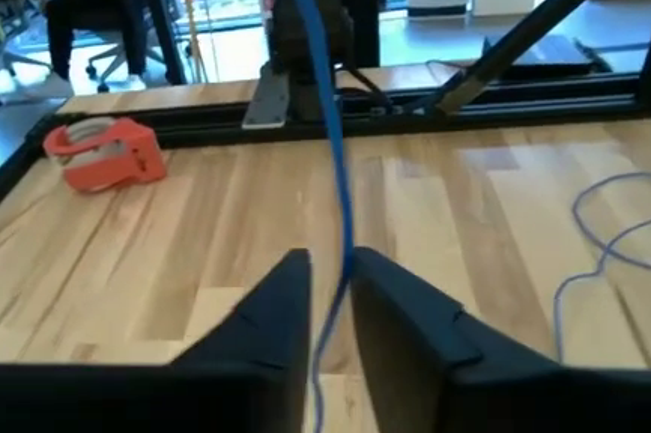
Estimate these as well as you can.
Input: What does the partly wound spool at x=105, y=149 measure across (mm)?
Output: I'd put it at 111 mm.
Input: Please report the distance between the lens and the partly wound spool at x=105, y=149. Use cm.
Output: Looks like 52.4 cm.
